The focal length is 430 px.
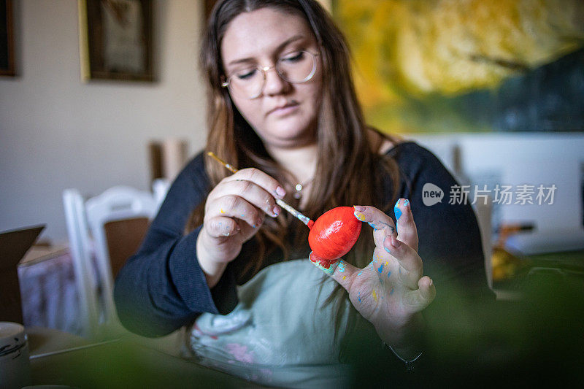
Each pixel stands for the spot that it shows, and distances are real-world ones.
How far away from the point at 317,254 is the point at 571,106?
31.5 inches

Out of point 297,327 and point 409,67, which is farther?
point 409,67

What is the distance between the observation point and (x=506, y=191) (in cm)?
39

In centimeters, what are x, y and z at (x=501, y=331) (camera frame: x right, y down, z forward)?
(17, 11, 35)

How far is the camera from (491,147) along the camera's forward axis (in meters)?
1.89

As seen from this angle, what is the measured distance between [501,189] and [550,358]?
15cm

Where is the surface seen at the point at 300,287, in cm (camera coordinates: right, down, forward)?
(1, 9, 41)

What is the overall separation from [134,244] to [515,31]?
1309 millimetres

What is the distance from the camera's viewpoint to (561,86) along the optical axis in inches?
50.9

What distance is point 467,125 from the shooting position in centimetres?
203

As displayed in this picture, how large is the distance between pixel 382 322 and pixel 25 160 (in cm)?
52

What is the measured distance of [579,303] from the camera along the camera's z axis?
1.18 feet

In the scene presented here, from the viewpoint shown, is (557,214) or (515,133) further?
(515,133)

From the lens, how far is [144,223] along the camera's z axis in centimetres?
104

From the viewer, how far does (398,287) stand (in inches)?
12.6

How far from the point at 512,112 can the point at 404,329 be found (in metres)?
1.81

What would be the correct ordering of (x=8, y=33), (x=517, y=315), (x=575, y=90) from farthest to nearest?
(x=575, y=90) → (x=8, y=33) → (x=517, y=315)

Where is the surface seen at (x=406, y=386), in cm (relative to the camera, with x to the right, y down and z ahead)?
(8, 14, 31)

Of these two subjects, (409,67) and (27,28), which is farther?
(409,67)

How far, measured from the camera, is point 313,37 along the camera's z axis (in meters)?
0.43

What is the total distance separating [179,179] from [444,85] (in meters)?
1.74

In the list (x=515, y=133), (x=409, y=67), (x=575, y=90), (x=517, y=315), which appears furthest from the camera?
(x=409, y=67)

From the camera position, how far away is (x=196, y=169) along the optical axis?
0.65 metres
